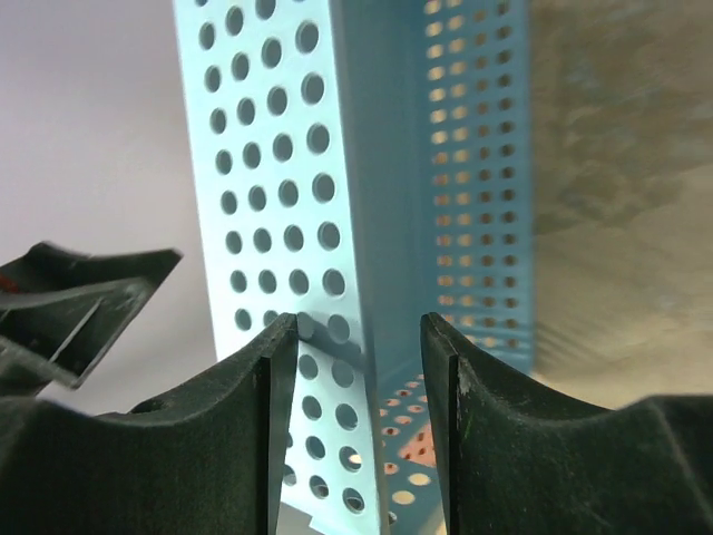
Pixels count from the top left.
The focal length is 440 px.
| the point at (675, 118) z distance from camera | 8.4 in |
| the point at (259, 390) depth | 3.6 in |
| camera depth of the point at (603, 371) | 10.3 in |
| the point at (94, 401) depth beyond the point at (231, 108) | 24.5 in |
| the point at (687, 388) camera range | 8.8 in |
